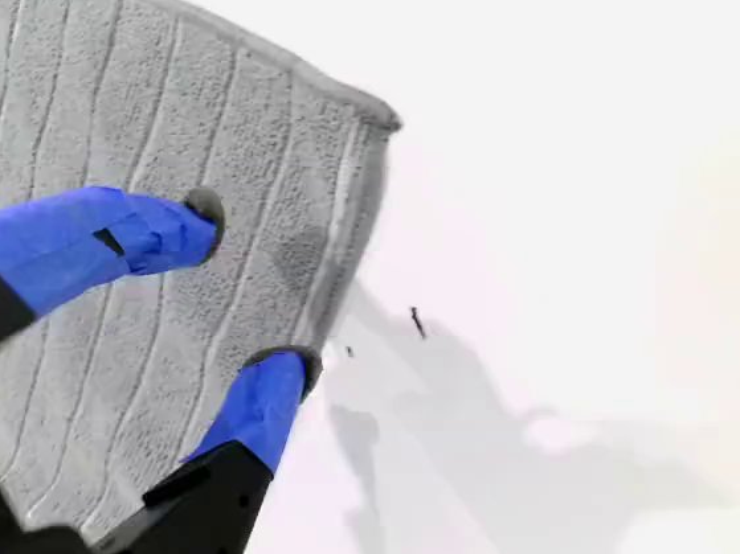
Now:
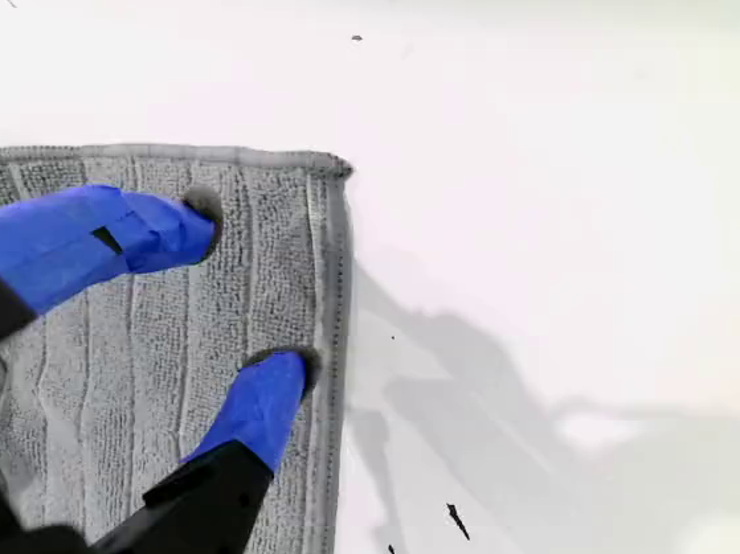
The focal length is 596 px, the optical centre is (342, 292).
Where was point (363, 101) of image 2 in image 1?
out of view
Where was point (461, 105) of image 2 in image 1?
out of view
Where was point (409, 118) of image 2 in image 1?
out of view
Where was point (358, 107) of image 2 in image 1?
out of view
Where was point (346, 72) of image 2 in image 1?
out of view
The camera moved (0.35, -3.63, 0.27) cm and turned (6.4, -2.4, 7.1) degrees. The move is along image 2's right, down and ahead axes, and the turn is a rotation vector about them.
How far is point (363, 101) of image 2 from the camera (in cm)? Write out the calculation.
In image 1: out of view, so can't triangulate
Depth ≈ 16.2 cm
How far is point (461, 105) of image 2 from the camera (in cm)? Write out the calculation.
In image 1: out of view, so can't triangulate
Depth ≈ 15.0 cm
